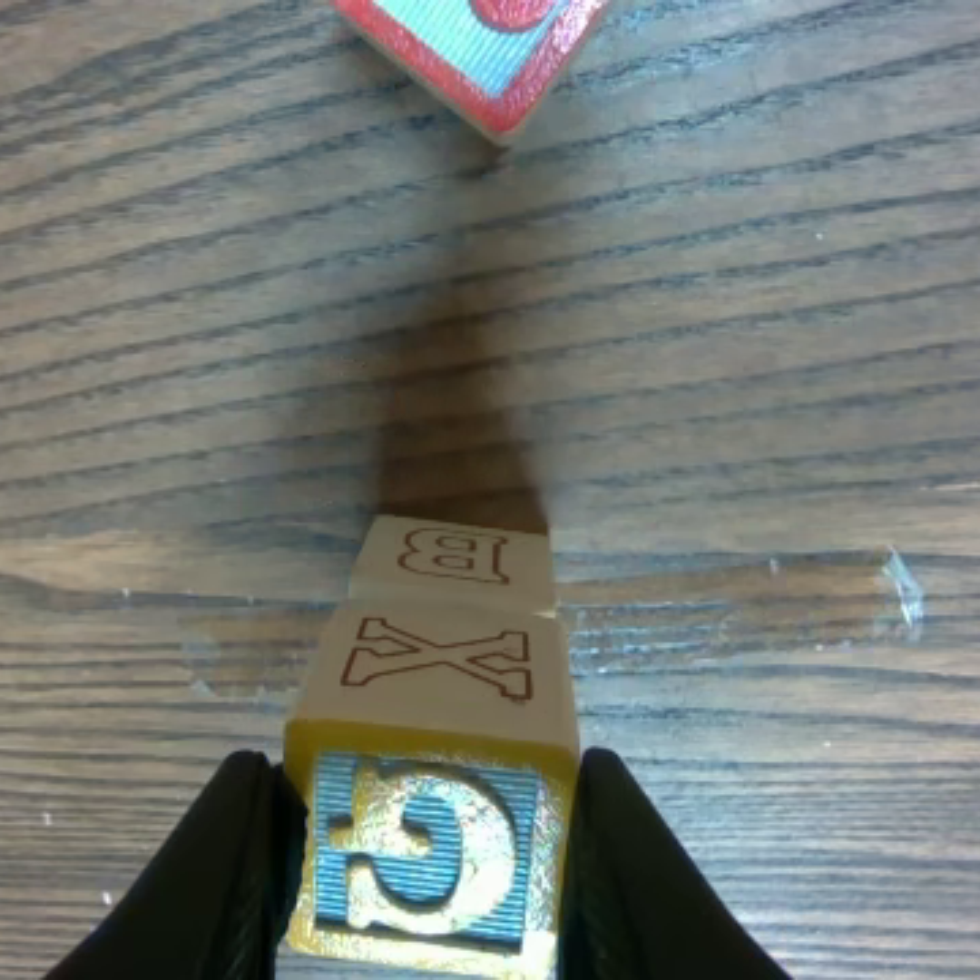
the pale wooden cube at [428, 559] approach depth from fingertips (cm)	4.8
